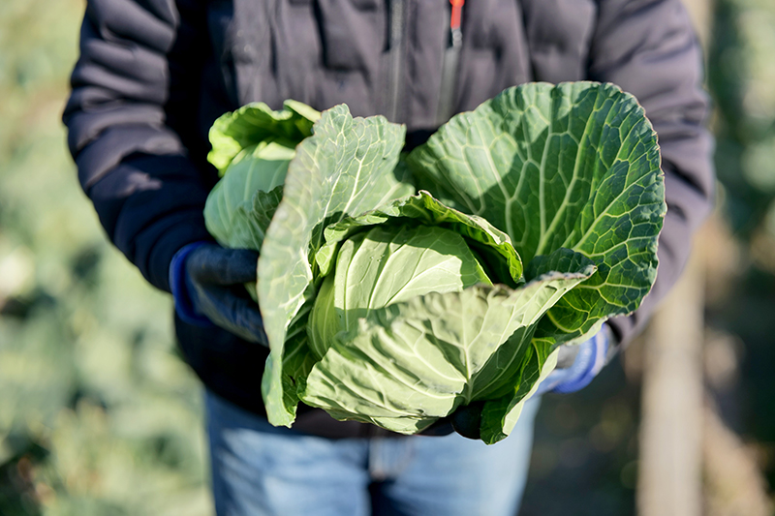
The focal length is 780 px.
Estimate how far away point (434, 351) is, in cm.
66.0
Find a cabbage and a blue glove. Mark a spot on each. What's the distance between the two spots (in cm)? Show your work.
Cabbage: at (438, 249), depth ≈ 74.4 cm
Blue glove: at (217, 288), depth ≈ 75.7 cm
Difference across the image ≈ 21.7 cm
Depth difference = 75.7 − 74.4 = 1.3 cm
Distance = √(difference across the image² + depth difference²) = √(21.7² + 1.3²) = 21.7 cm
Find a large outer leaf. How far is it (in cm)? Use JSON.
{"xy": [301, 224], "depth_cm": 62.4}
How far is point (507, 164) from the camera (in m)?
0.800
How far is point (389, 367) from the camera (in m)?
0.658
